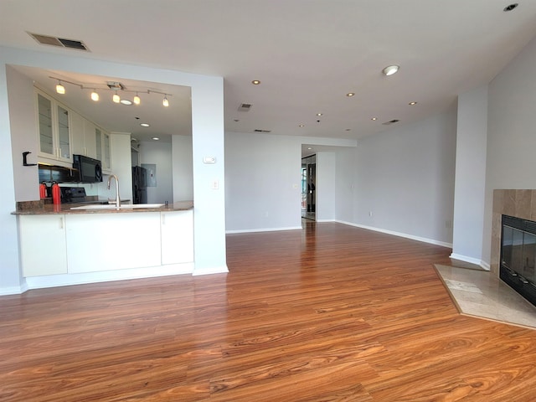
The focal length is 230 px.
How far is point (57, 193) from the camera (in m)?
3.537
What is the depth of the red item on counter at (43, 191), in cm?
343.0
